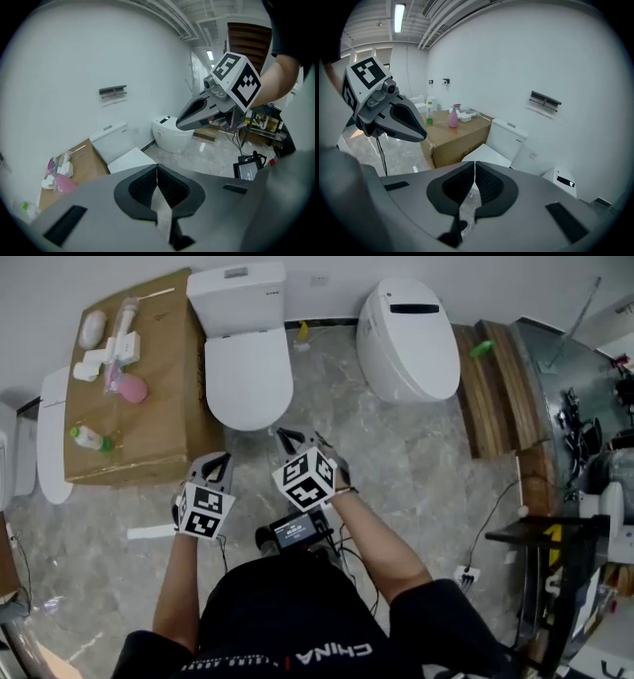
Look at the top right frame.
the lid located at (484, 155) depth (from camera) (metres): 0.687
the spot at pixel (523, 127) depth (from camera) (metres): 0.768
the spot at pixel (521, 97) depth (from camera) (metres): 0.706
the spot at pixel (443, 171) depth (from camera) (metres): 0.065
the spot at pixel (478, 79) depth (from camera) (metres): 1.009
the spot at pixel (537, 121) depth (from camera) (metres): 0.652
